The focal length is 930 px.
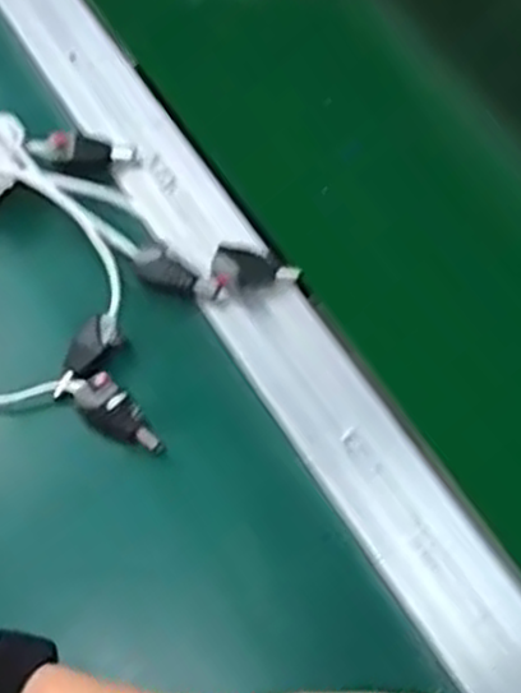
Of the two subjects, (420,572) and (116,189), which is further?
(116,189)

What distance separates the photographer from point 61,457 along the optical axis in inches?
16.16

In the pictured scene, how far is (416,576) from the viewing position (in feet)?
1.21

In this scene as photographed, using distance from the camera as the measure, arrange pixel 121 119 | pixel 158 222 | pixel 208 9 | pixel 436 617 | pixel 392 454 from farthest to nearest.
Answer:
pixel 208 9, pixel 121 119, pixel 158 222, pixel 392 454, pixel 436 617

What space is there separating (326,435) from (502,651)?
10.8 centimetres

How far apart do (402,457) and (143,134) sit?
0.22m

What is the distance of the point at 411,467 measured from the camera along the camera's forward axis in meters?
0.40

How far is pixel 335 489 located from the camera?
15.17 inches

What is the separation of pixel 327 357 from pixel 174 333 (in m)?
0.07

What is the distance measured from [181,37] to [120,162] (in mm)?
154

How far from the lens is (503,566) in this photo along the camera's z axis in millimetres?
383

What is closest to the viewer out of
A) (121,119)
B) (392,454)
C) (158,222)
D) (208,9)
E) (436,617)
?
(436,617)

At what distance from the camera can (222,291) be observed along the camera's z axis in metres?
0.42

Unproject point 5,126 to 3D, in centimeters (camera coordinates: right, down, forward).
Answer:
(-12.0, -10.4, 43.9)

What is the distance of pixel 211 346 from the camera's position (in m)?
0.42

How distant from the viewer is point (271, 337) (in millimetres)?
418

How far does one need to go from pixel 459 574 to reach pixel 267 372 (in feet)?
0.38

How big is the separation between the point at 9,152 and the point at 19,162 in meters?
0.01

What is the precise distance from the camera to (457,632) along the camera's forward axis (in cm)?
35.8

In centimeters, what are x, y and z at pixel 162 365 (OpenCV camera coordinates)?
(-4.3, 0.8, 41.7)

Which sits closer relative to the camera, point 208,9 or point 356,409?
point 356,409

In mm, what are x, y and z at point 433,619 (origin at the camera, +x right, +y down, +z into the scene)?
(66, 104, 359)

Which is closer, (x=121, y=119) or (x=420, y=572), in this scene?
(x=420, y=572)
